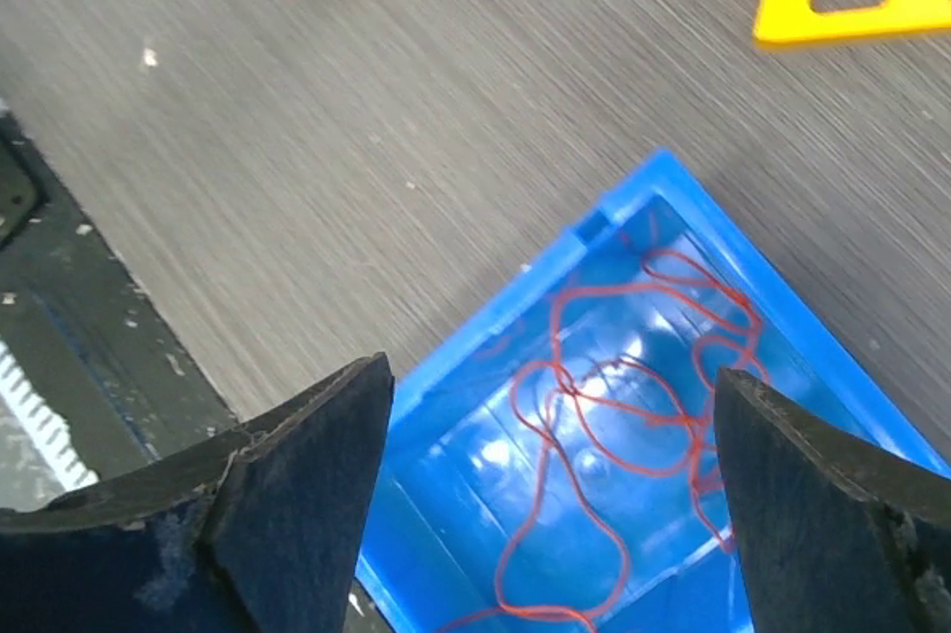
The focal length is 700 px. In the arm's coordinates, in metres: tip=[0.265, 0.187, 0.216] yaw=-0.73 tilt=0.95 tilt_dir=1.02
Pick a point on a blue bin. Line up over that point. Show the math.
Blue bin: pixel (457, 474)
Spot straight below the gripper: (656, 350)
Error right in the image ≈ -0.106 m
Error up in the image ≈ -0.068 m
Image right, in the arm's axes = (cos(yaw), sin(yaw)) = (cos(-0.73), sin(-0.73)) = (0.745, -0.667)
Image up, in the arm's axes = (-sin(yaw), cos(yaw)) = (0.667, 0.745)
Move = error right * image right + error up * image up = -0.106 * (0.745, -0.667) + (-0.068) * (0.667, 0.745) = (-0.124, 0.020) m
New position = tip + move = (0.265, 0.187) + (-0.124, 0.020) = (0.141, 0.207) m
Length of the move = sqrt((-0.124)^2 + 0.020^2) = 0.126 m
Lined up already (within 0.02 m)? 0.126 >= 0.02, so no
